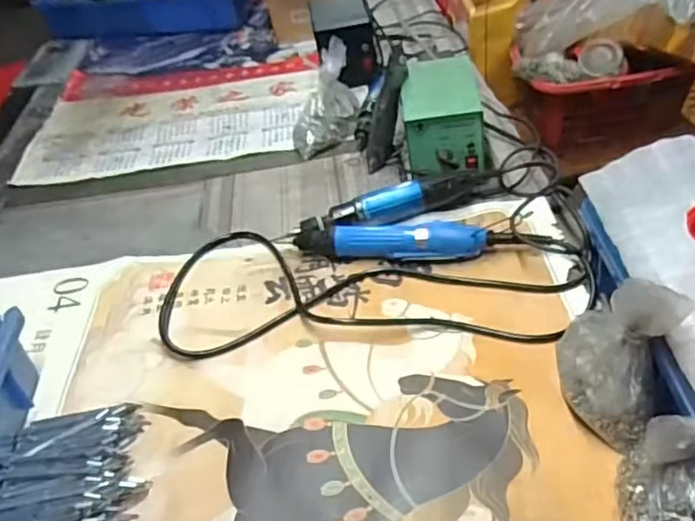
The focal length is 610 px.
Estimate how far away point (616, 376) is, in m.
0.426
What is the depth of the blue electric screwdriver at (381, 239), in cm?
66.2
